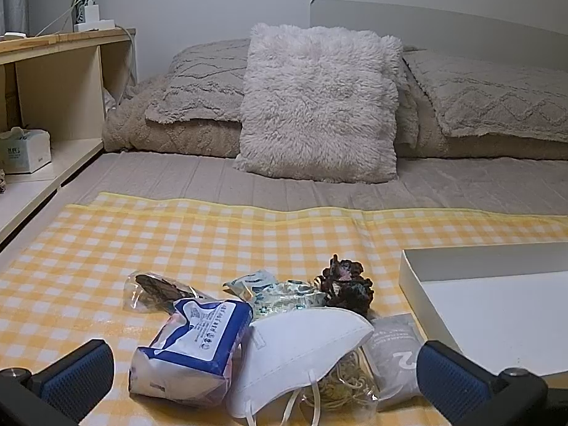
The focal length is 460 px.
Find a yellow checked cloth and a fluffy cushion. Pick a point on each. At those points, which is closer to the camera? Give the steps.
Yellow checked cloth: at (58, 297), depth ≈ 51.7 cm
Fluffy cushion: at (322, 92), depth ≈ 96.3 cm
Compare the depths: 51.7 < 96.3
Closer: yellow checked cloth
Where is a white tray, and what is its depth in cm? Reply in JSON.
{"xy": [551, 311], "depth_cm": 52.3}
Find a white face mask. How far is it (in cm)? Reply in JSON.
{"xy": [288, 350], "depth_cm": 41.3}
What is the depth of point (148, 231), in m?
0.720
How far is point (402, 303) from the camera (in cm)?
56.7
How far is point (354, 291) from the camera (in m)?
0.507
